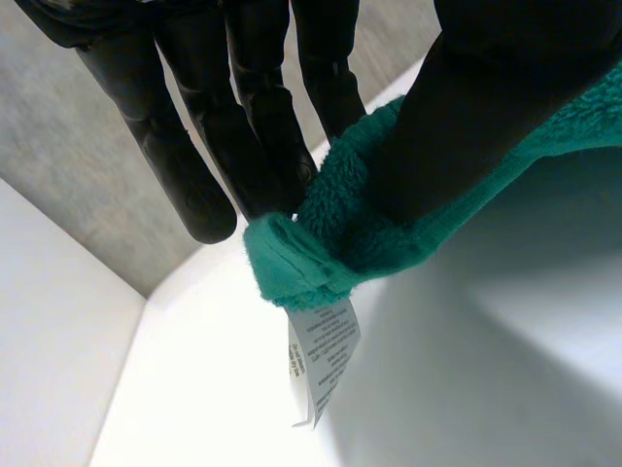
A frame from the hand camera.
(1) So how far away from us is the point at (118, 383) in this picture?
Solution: Somewhere near 44.7 cm.
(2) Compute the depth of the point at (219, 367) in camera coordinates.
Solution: I'd say 30.7 cm.
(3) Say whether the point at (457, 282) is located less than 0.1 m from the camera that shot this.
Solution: no
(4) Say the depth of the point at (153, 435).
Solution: Looks like 30.0 cm.
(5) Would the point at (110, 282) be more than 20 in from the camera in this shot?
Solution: yes
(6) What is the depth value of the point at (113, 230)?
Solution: 62.5 cm, roughly.
